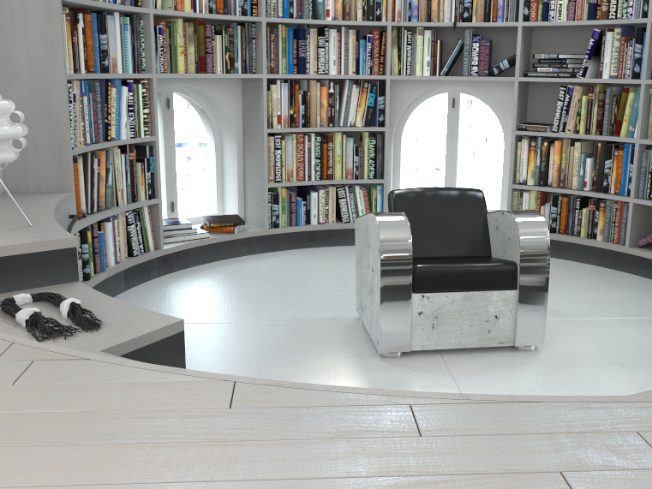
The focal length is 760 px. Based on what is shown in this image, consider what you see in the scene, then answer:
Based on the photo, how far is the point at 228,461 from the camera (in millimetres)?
1249

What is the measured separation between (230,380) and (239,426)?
213 millimetres

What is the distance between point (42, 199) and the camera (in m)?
3.71

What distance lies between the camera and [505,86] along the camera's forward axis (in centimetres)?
578

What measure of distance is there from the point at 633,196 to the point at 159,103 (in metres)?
11.1

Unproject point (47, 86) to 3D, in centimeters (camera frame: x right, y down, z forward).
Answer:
(-137, -78, 381)

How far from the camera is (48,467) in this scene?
1.23 m

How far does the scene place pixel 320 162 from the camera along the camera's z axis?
566 cm

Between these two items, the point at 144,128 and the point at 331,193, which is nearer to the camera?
the point at 144,128

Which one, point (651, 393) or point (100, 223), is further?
point (100, 223)

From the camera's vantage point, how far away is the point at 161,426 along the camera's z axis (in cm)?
137

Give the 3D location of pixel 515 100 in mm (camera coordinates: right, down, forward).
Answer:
(1364, -1036, 5431)

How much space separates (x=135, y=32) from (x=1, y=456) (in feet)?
12.3

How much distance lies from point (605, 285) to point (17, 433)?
4147 mm

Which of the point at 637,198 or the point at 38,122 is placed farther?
the point at 637,198

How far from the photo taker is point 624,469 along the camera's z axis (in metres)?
1.22

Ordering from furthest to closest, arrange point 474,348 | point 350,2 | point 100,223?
point 350,2 → point 100,223 → point 474,348

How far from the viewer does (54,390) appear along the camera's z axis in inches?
60.1

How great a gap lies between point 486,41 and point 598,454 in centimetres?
460

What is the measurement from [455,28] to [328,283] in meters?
2.32

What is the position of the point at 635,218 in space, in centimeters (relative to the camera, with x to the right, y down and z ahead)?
(208, -17, 503)

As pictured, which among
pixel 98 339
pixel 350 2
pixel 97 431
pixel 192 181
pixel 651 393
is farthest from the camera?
pixel 192 181

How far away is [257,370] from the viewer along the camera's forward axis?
3.42m
